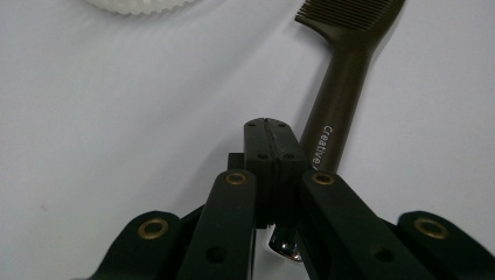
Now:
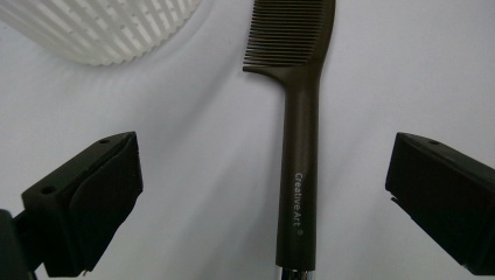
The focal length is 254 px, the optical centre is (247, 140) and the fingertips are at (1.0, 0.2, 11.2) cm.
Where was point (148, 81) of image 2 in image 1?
[176, 37]
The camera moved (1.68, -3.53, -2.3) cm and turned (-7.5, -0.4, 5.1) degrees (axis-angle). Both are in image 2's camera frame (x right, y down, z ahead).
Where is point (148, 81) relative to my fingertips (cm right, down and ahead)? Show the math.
Same point in image 1: (176, 37)
Lens distortion: small
Without the rotation = (176, 37) rotated by (7.5, 0.4, -5.1) degrees = (163, 3)
Shift in y = 3 - 81 = -78 px
Pixels from centre = 3 - 140 = -137 px
Depth = (focal length · move down - pixels from centre · move ahead) / shift = (254 · (-3.53) - (-137) · (-2.3)) / (-78) = (-896.62 - 315.1) / (-78) = -1211.72 / (-78) = 15.5 cm
Right of the camera = (x - centre x) · depth / focal length = (148 - 247) · 15.5 / 254 = -6.0 cm
Down from the camera = (y - centre y) · depth / focal length = (81 - 140) · 15.5 / 254 = -3.6 cm
Offset = (right, down, depth) - fingertips = (-6.0, -3.6, 15.5) - (1.0, 0.2, 11.2) = (-7.0, -3.8, 4.3) cm
Between the fingers? no
